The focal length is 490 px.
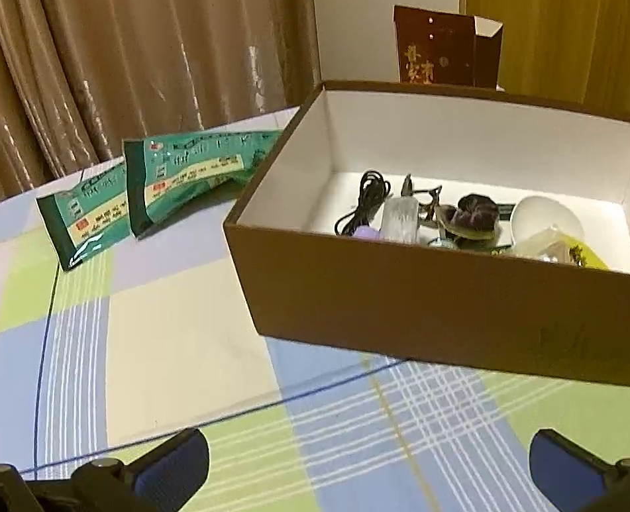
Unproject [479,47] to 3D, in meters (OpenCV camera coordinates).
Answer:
(0.179, -0.243, 0.507)

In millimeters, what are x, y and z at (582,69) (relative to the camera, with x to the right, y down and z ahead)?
(497, -375, 803)

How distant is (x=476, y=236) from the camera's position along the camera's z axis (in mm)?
419

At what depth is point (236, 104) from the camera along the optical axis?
1518 millimetres

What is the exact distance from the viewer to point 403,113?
0.489 metres

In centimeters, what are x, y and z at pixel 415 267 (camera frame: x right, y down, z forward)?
(6.2, 0.6, 30.0)

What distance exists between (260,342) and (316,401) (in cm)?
7.4

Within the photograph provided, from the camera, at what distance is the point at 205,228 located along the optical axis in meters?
0.517

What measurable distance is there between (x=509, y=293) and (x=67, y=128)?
4.512ft

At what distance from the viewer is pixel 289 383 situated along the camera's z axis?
1.205 feet

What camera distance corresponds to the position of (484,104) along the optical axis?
0.453 m

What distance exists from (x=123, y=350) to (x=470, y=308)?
29.3 centimetres

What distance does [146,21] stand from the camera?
50.01 inches

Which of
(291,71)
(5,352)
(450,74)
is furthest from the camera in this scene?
(291,71)

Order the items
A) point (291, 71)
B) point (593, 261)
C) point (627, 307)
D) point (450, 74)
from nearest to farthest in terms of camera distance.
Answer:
point (627, 307) < point (593, 261) < point (450, 74) < point (291, 71)

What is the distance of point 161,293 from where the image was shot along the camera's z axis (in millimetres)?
455

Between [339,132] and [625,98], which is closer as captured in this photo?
[339,132]

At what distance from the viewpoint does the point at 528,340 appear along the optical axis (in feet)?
1.036

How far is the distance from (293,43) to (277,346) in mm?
1292

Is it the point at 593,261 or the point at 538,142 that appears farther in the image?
the point at 538,142

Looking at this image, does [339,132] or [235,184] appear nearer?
[339,132]

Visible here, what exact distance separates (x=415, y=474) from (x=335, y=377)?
99 millimetres

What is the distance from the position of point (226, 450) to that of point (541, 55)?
2.617 ft
